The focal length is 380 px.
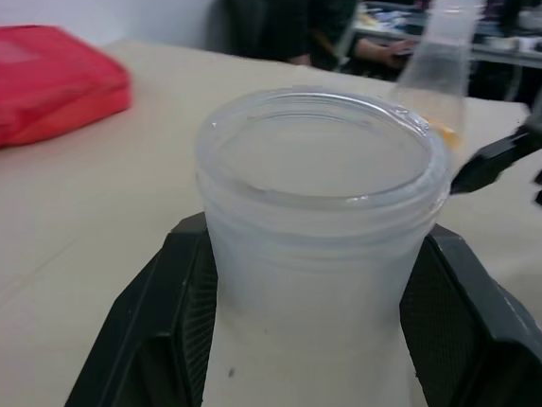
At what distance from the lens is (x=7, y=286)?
0.809 feet

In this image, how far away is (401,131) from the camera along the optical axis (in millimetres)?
80

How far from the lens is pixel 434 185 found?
6.4 centimetres

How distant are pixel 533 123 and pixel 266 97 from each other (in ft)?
0.707

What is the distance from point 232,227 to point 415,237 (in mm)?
32

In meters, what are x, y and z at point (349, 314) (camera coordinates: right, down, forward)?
(0.015, 0.022, 0.072)

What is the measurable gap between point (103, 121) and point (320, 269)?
45.8 cm

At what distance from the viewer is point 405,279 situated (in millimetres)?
74

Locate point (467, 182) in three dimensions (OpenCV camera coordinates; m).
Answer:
(0.128, -0.014, 0.239)

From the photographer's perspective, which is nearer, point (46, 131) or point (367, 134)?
point (367, 134)

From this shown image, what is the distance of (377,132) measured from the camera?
0.081 metres

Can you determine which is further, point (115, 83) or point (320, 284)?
point (115, 83)

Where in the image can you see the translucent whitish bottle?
(320, 208)

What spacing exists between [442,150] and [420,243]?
0.061ft

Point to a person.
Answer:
[306,8]

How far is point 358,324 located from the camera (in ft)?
0.245

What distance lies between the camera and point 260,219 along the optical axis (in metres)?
0.061

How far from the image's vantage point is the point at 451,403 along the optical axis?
0.063 meters
